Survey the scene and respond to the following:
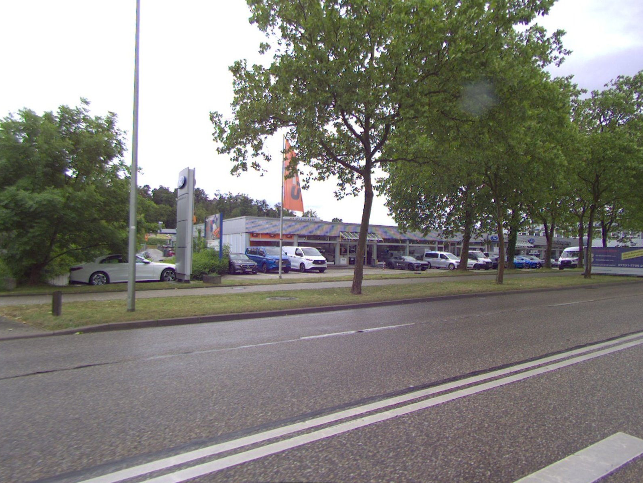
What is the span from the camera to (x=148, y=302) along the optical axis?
35.2ft

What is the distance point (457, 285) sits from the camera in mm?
16417

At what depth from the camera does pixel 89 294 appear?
480 inches

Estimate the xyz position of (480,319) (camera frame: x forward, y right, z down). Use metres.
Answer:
(9.22, 3.60, 1.70)

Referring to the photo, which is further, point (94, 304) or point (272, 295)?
point (272, 295)

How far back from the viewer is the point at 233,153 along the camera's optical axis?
17.3 meters

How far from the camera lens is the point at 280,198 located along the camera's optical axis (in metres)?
19.9

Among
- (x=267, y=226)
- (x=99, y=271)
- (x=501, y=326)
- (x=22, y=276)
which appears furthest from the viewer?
(x=267, y=226)

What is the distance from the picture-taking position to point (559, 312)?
10236mm

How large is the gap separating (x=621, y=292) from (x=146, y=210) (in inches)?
741

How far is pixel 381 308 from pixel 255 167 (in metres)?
8.02

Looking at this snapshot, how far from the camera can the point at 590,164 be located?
77.5 feet

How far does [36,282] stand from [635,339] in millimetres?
18052

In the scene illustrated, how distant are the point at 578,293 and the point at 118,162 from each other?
61.8 ft

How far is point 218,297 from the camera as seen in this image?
12116mm

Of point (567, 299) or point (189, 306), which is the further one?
point (567, 299)

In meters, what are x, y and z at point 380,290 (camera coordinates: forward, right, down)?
(15.29, 2.25, 1.78)

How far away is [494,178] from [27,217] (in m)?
23.8

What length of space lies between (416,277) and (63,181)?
16514mm

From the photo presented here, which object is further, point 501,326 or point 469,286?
point 469,286

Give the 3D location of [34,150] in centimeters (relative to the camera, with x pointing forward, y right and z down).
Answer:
(1303, -982, -300)

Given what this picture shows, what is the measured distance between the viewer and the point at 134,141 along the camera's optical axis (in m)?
9.77

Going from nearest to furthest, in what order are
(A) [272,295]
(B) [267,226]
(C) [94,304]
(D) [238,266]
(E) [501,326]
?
(E) [501,326] < (C) [94,304] < (A) [272,295] < (D) [238,266] < (B) [267,226]
